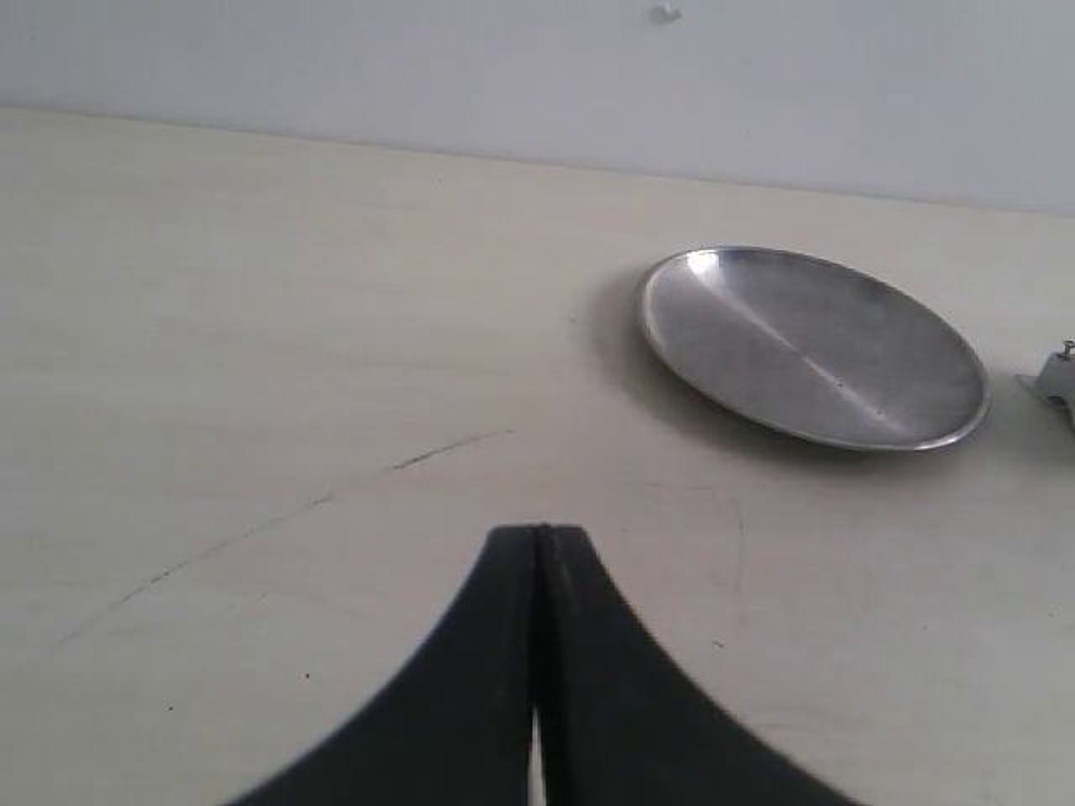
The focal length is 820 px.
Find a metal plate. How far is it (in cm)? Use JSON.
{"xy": [800, 343], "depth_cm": 50.4}
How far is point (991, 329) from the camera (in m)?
0.552
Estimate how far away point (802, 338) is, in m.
0.509
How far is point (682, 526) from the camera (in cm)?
36.9
